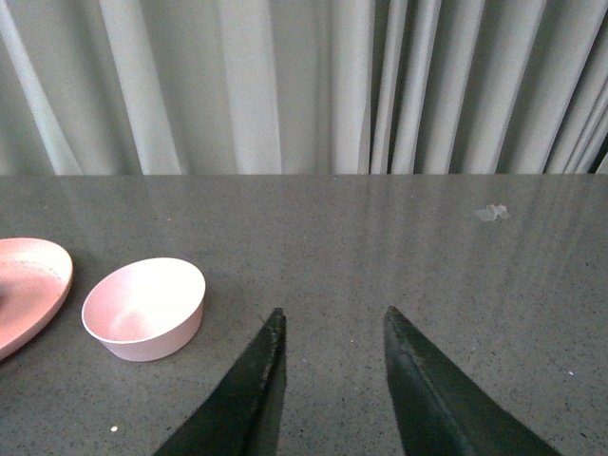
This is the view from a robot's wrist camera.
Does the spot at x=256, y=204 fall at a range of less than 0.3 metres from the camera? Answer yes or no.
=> no
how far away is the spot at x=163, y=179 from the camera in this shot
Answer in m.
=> 0.700
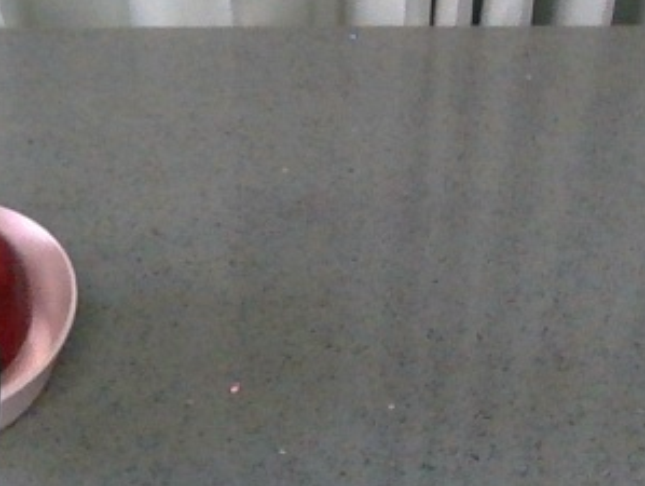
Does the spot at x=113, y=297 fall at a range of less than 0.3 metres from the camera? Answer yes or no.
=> no
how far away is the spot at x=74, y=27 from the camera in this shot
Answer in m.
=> 0.721
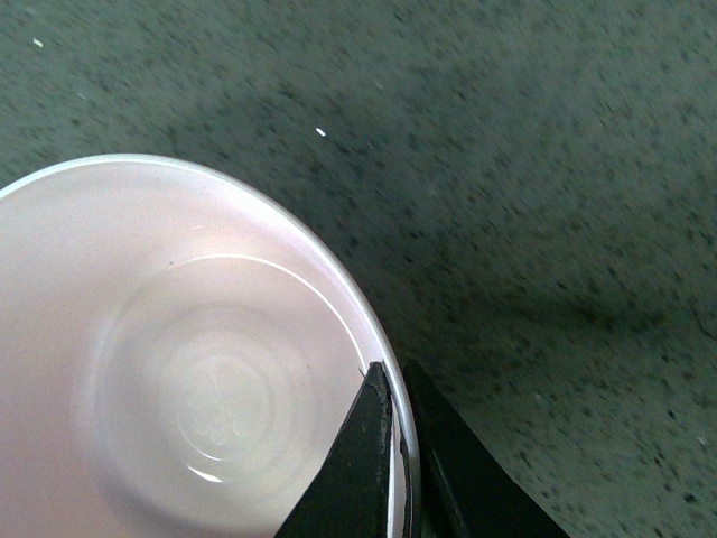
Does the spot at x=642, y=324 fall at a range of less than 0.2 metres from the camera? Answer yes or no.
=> yes
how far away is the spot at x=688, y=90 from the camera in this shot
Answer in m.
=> 0.127
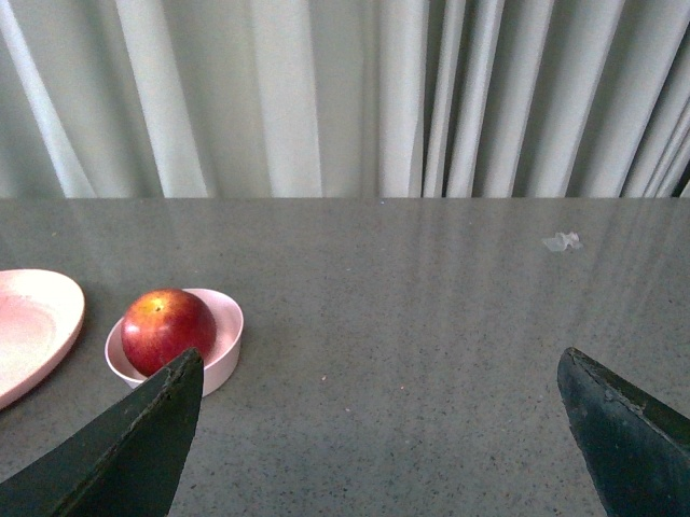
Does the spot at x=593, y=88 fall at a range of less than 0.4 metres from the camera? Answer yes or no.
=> no
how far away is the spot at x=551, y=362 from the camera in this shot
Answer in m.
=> 0.409
